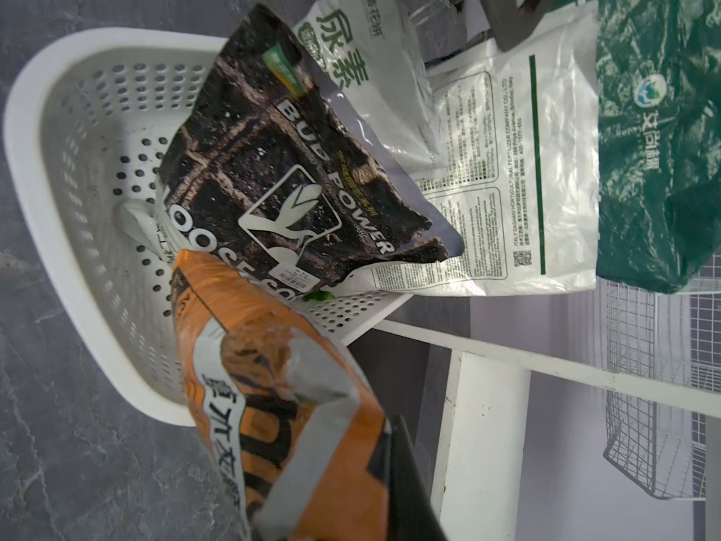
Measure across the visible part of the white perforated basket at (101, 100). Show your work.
Actual span ≈ 16.7 cm
Edge pixels: (91, 353), (118, 28)
Span in the image = √((118 − 91)² + (353 − 28)²) = 326 px
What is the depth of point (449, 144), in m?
0.252
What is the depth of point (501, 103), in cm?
22.9
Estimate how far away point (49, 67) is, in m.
0.148
